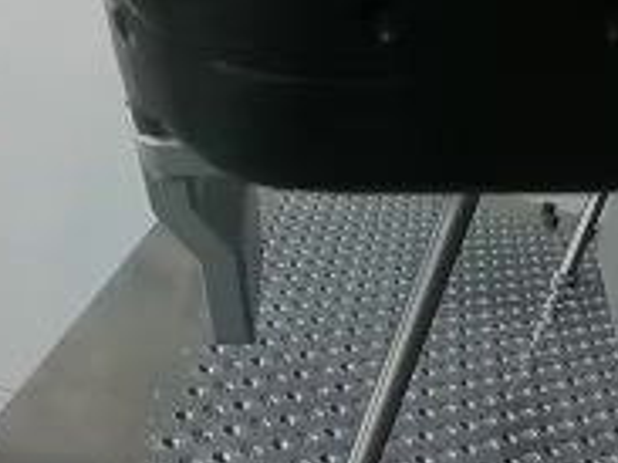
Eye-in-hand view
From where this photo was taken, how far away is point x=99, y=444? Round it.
38 centimeters.
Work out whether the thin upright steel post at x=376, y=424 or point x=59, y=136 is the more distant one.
Point x=59, y=136.
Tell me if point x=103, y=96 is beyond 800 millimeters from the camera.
Yes.
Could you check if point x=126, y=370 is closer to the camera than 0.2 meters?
No.
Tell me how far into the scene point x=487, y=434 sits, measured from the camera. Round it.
46 centimeters.
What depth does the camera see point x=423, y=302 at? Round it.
34 centimeters.
